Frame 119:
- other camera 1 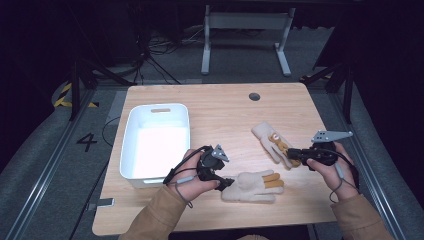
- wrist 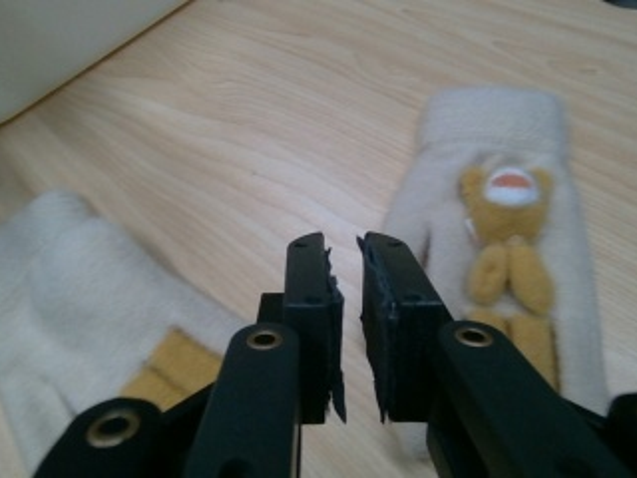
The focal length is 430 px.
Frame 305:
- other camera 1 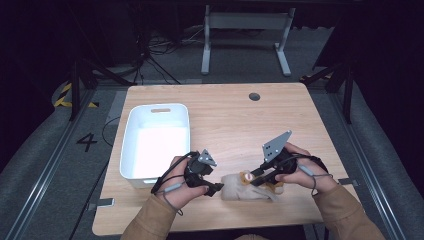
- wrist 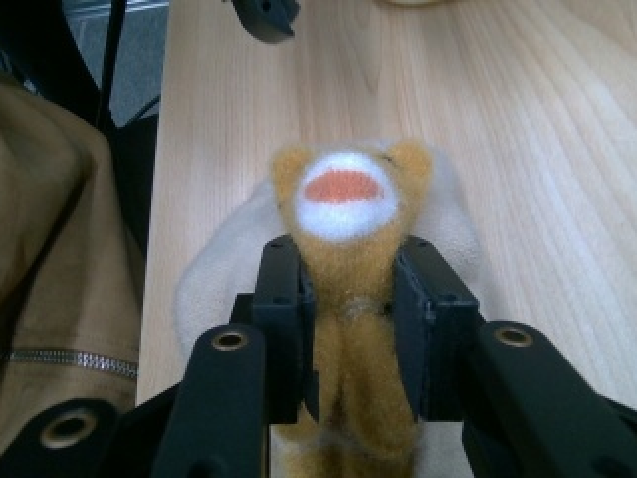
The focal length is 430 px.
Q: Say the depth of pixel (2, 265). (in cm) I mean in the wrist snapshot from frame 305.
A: 20.1
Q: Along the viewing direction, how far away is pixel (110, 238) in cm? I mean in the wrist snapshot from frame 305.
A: 26.3
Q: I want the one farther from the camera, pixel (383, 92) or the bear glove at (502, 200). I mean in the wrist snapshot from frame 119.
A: pixel (383, 92)
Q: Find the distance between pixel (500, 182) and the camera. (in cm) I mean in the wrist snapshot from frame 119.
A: 19.2
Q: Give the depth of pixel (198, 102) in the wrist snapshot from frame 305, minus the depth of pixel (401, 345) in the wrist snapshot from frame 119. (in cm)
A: 17.5
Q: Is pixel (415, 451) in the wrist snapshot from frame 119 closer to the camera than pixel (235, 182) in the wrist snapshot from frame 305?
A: Yes.
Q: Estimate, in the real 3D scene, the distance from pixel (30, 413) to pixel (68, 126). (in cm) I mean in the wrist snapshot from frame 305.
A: 19.1
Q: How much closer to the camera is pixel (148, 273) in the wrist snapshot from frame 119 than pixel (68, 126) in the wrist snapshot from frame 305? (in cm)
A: 10.0
